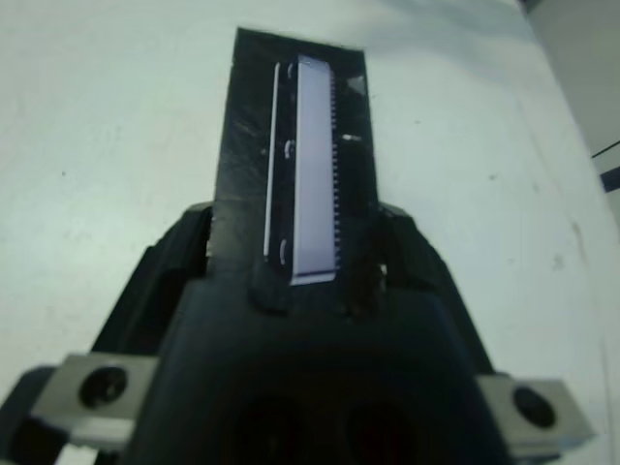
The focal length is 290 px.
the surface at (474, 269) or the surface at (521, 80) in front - The surface at (474, 269).
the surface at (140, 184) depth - 13 cm.
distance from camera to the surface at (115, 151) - 13 cm.
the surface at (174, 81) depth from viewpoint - 15 cm.
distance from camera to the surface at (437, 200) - 16 cm.
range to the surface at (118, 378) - 5 cm.
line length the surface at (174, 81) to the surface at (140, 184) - 6 cm.
